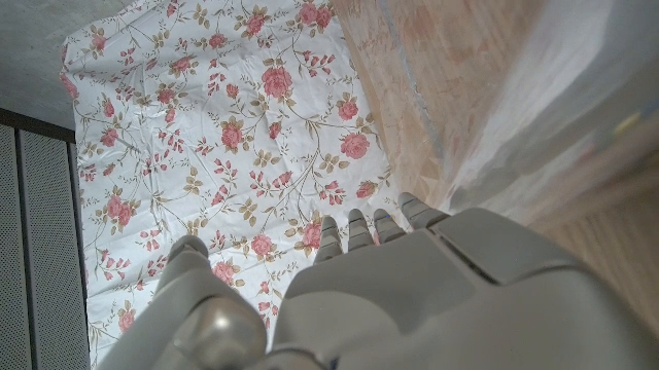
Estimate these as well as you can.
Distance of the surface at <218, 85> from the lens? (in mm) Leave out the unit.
654

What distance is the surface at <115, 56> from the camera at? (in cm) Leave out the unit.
75.1

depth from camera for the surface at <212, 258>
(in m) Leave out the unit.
0.563

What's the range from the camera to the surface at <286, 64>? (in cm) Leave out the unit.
62.5

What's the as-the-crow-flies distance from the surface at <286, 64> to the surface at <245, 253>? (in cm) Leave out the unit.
47.0

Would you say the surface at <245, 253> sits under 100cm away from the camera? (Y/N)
Y

